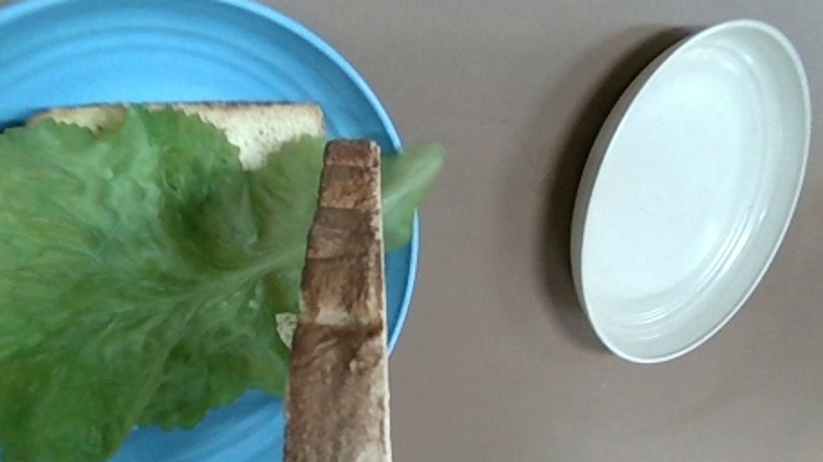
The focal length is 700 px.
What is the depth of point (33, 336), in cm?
21.3
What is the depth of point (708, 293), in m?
0.460
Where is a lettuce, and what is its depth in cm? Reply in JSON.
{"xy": [107, 277], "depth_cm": 22.2}
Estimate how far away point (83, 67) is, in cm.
21.9
